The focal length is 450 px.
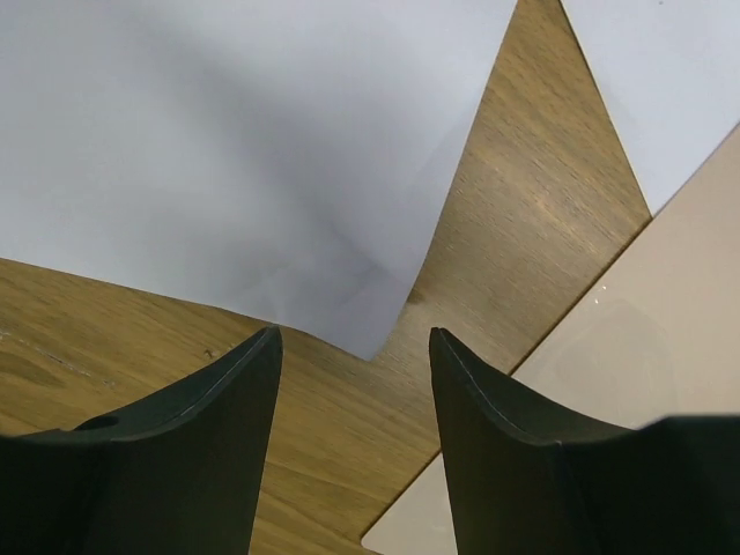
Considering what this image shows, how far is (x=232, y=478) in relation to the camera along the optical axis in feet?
0.325

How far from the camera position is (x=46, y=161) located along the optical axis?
5.37 inches

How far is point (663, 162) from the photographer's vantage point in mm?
153

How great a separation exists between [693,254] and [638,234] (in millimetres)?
25

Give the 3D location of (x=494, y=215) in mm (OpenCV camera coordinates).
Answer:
(42, -23, 155)

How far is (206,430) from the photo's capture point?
8.4cm

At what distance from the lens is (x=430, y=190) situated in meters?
0.150

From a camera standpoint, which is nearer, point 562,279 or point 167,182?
point 167,182

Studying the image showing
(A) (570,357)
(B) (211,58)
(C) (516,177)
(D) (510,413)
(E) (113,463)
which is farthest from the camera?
(A) (570,357)

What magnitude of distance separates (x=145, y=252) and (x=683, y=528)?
15.6 cm

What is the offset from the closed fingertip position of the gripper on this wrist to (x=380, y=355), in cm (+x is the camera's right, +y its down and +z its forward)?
(0.9, 0.9, 2.4)

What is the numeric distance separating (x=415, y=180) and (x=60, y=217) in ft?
0.377

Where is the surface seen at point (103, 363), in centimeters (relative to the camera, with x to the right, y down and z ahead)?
(-9.9, 3.0, 16.5)

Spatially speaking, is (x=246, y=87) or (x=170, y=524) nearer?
(x=170, y=524)

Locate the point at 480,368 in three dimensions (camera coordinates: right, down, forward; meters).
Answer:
(0.025, 0.020, 0.106)

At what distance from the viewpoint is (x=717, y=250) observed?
0.552 ft

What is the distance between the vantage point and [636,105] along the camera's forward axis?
0.145 metres

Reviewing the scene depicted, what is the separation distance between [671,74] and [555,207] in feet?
0.173

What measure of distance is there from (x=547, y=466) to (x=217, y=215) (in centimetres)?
12.7

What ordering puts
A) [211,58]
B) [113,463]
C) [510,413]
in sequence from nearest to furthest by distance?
[113,463]
[510,413]
[211,58]

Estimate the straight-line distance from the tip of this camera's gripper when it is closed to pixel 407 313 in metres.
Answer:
0.027

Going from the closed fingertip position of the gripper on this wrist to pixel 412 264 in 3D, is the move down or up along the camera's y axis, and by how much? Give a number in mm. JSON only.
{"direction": "up", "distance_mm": 25}

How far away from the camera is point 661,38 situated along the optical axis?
138 millimetres

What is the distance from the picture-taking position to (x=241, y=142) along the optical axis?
0.139 metres

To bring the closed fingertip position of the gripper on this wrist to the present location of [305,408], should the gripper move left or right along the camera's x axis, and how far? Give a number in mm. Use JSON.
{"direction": "left", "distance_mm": 20}

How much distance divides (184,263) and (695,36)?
178mm

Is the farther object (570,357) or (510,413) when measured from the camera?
(570,357)
